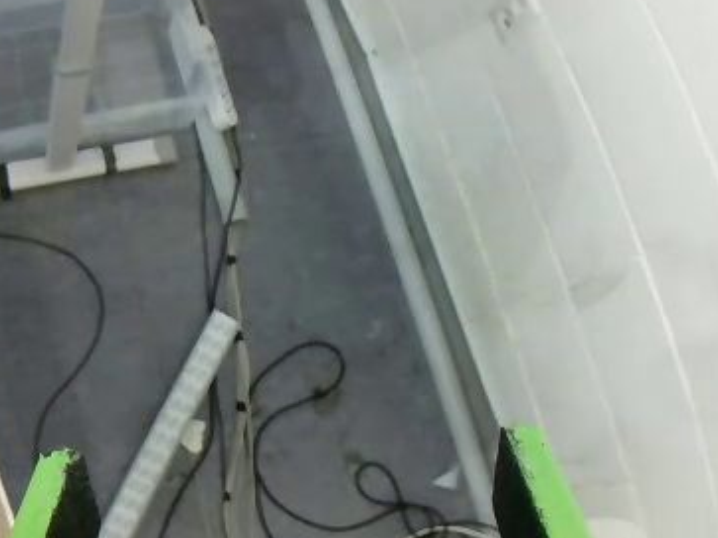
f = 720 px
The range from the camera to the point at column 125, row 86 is 1484 millimetres.
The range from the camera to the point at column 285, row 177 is 1599 millimetres.
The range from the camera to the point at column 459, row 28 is 1395 millimetres.
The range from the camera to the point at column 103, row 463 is 1273 millimetres.
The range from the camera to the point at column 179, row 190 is 1478 millimetres.
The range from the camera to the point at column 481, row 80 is 1380 millimetres.
